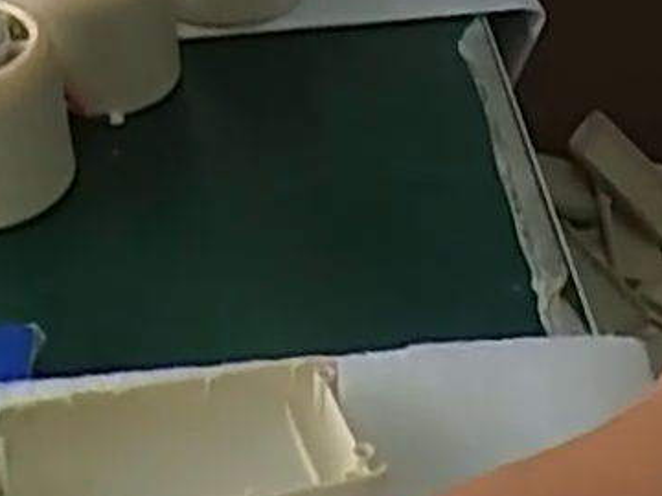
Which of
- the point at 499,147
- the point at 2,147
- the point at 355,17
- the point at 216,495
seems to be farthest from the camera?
the point at 355,17

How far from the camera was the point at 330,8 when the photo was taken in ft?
1.69

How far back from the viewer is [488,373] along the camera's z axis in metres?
0.31

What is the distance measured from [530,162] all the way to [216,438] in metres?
0.19

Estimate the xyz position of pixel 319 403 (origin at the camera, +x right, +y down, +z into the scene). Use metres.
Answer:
(-0.003, 0.035, 0.293)

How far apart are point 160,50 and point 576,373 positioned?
0.22 meters

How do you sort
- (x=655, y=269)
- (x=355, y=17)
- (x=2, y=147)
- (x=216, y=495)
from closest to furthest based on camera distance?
(x=216, y=495)
(x=2, y=147)
(x=355, y=17)
(x=655, y=269)

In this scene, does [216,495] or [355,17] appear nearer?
[216,495]

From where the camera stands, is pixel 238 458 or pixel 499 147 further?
pixel 499 147

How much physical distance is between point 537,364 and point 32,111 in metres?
0.18

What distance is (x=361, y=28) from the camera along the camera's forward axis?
51.0 cm

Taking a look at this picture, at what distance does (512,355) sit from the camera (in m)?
0.31

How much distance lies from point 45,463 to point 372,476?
7.1cm

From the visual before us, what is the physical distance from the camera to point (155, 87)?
0.46 m

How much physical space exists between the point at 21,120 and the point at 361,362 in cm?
14.7

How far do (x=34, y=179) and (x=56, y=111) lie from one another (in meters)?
0.02

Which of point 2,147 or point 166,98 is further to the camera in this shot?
point 166,98

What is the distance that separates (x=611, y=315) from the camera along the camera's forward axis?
761mm

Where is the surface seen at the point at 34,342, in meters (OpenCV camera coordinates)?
(-0.079, 0.025, 0.351)

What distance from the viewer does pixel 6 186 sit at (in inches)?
15.92

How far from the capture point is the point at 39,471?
28.2 cm

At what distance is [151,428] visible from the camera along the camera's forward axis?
0.29 metres

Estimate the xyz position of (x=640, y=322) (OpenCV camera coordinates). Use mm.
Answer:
(188, 46, 761)
